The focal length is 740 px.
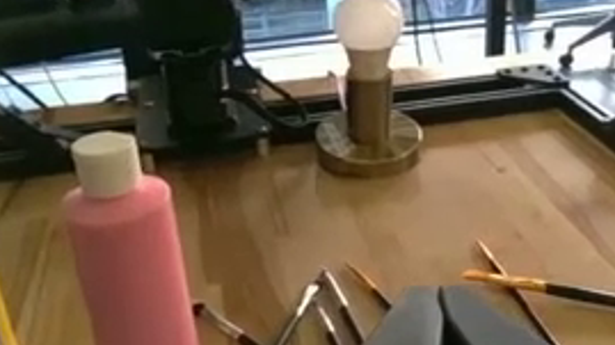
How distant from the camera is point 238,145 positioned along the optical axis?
702 millimetres

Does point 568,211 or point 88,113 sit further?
point 88,113

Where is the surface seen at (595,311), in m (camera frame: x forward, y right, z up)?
(0.453, 0.183, -0.088)

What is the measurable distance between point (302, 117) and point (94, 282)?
40.9 cm

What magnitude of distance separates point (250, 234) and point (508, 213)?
0.665 feet

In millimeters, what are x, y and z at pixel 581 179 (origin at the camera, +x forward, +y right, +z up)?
(615, 235, -6)

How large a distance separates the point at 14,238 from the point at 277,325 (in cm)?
25.1

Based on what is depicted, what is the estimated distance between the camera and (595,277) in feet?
1.592

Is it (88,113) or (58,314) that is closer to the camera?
(58,314)

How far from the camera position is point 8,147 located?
2.364 feet

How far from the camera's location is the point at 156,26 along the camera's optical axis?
0.645 metres

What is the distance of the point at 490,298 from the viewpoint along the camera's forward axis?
1.565ft

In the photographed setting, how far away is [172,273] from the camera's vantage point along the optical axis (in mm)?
360

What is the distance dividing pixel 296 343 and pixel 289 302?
45 millimetres

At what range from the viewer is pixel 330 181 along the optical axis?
64.8cm

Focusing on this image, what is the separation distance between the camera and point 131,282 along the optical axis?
347 mm

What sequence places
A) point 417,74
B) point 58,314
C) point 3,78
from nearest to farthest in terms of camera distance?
1. point 58,314
2. point 417,74
3. point 3,78

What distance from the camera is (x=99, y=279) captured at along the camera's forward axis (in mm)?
348

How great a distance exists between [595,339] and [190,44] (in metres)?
0.418

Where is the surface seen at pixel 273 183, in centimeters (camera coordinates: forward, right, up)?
(65.2, -2.8, -1.0)

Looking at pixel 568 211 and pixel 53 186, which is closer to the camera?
pixel 568 211

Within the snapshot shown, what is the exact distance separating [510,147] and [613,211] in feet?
0.467

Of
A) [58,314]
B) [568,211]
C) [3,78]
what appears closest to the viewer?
[58,314]
